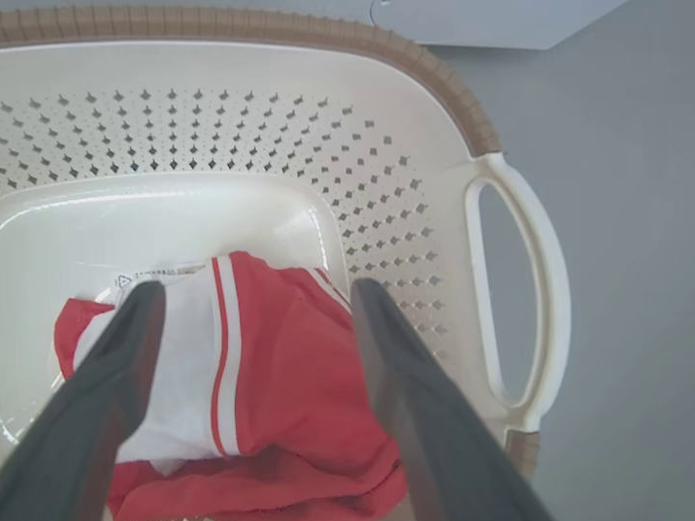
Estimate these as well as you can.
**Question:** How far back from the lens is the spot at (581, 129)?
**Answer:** ~44.1 centimeters.

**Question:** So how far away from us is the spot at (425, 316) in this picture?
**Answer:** ~27.3 centimeters.

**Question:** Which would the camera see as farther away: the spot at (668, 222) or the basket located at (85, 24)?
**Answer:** The spot at (668, 222).

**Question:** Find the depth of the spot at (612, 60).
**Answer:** ~45.8 centimeters.

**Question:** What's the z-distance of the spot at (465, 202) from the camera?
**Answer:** ~23.9 centimeters.

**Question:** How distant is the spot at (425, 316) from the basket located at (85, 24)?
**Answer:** ~21.2 centimeters.

